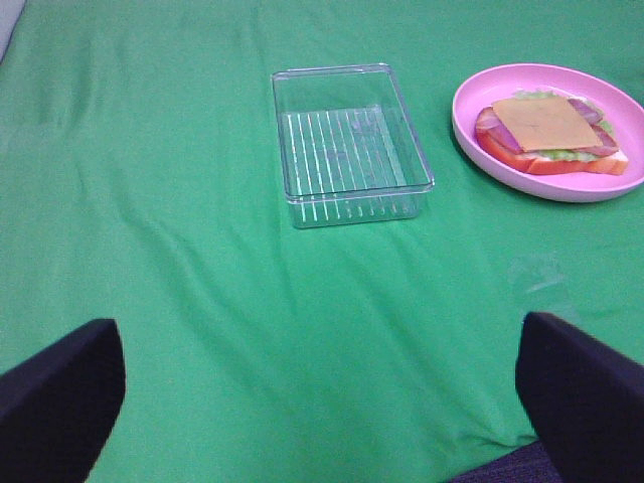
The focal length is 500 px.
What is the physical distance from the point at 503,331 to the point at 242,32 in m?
0.517

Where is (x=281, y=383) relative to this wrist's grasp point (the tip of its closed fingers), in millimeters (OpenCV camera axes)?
(-29, 89, 247)

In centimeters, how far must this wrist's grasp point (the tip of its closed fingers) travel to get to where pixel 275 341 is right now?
27.8

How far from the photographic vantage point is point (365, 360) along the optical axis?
1.246 feet

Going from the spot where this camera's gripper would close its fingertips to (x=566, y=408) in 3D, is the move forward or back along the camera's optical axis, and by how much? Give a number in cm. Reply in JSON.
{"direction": "back", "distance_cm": 1.9}

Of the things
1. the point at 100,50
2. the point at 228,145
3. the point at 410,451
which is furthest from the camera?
the point at 100,50

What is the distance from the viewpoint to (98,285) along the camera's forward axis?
420 millimetres

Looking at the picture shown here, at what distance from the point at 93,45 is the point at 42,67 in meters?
0.070

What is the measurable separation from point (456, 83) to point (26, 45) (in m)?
0.556

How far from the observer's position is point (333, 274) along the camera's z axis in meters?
0.431

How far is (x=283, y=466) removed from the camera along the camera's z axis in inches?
13.06

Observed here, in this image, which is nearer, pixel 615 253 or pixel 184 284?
pixel 184 284

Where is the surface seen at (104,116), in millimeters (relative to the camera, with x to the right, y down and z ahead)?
(-244, -117, 565)

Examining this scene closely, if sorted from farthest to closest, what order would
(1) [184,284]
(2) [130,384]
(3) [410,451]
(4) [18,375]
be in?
1. (1) [184,284]
2. (2) [130,384]
3. (3) [410,451]
4. (4) [18,375]

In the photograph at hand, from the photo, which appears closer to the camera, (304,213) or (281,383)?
(281,383)

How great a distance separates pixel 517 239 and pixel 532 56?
1.048 feet

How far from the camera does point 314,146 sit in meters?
0.539

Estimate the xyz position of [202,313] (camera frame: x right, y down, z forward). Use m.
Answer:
(-0.095, 0.076, 0.404)

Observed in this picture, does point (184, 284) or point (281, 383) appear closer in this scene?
point (281, 383)

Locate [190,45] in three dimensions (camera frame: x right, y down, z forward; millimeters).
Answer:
(-171, -230, 662)

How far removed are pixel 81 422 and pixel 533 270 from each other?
41.0 centimetres

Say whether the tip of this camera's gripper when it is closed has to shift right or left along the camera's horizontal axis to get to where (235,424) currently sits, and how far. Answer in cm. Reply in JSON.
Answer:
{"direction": "left", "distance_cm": 5.9}

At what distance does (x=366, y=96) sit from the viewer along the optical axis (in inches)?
22.65

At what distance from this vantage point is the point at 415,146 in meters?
0.468

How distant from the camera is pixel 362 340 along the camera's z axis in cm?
39.1

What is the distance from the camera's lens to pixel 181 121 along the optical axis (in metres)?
0.562

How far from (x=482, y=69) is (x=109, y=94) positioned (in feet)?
1.505
